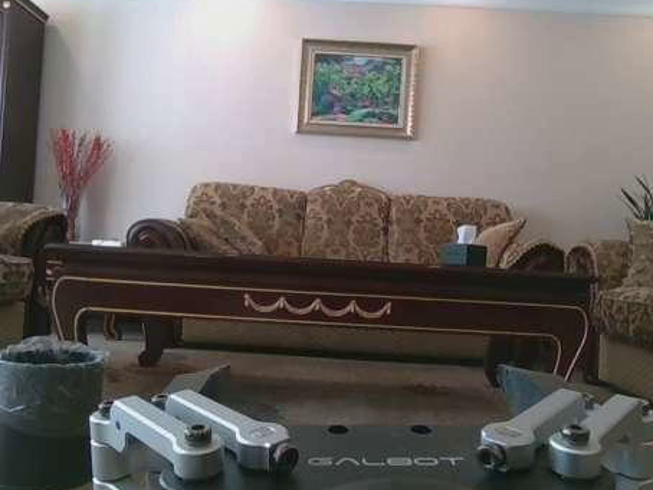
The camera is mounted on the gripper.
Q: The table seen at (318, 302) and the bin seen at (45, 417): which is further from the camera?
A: the table
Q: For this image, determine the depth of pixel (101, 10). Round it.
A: 12 feet
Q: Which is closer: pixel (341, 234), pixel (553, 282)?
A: pixel (553, 282)
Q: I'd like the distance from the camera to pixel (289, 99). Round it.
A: 12 feet
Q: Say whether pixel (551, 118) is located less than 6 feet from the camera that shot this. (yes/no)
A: no
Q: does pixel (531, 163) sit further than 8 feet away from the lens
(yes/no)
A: yes
